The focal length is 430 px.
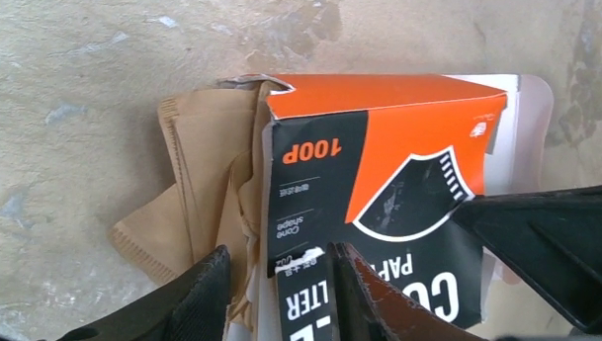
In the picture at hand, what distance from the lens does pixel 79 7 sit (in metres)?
0.15

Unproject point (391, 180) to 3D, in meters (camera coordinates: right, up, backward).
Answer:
(0.041, -0.005, -0.192)

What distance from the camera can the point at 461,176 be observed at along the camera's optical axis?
21.5cm

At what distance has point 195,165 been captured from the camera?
166mm

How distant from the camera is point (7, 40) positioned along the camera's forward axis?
0.14 metres

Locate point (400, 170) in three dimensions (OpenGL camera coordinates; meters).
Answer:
(0.045, 0.000, -0.192)

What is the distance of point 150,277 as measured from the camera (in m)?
0.17

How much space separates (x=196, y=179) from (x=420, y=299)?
0.13m

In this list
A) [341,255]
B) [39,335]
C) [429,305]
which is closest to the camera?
[341,255]

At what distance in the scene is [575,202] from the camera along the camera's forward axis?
190 millimetres

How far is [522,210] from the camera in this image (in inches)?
8.01

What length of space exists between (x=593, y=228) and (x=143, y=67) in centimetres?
20.7

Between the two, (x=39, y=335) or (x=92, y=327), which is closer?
(x=92, y=327)

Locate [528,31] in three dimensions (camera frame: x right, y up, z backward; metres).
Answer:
(0.162, 0.099, -0.300)

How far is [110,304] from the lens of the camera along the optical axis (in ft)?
0.57

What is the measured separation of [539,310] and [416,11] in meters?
0.31

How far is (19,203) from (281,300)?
10.4 centimetres

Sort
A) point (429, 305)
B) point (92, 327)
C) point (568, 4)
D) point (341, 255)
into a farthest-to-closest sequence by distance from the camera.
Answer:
point (568, 4) → point (429, 305) → point (341, 255) → point (92, 327)

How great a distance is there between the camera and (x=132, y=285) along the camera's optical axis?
179 millimetres

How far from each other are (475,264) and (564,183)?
20.0 cm

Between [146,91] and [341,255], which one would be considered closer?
[341,255]

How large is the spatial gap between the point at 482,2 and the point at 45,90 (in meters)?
0.25

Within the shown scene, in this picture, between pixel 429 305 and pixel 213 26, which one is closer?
pixel 213 26
